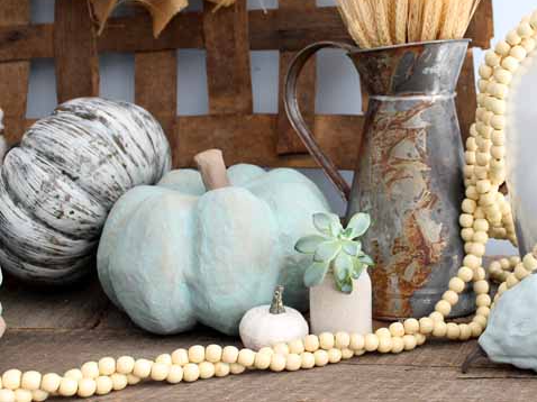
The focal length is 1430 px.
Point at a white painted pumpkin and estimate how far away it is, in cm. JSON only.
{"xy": [272, 323], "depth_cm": 121.2}
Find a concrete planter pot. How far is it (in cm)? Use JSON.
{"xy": [342, 307], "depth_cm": 122.8}
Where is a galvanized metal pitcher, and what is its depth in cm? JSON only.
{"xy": [403, 170], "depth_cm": 128.1}
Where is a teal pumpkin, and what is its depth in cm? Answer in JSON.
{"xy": [208, 248], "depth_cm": 125.3}
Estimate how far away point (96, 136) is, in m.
1.367
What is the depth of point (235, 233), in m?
1.254
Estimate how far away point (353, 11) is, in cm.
130.5
